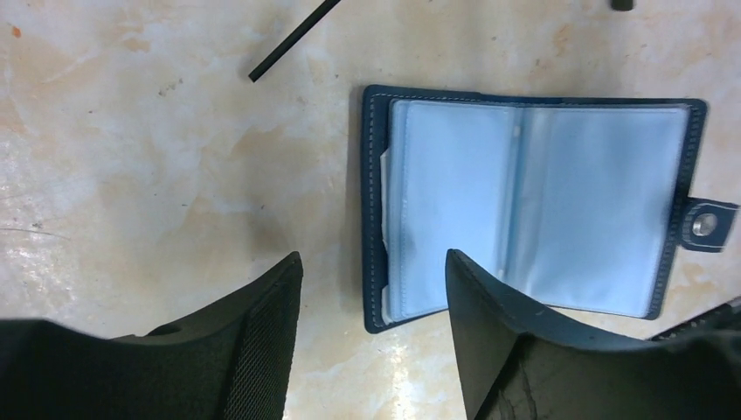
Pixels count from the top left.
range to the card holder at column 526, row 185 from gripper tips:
0.079 m
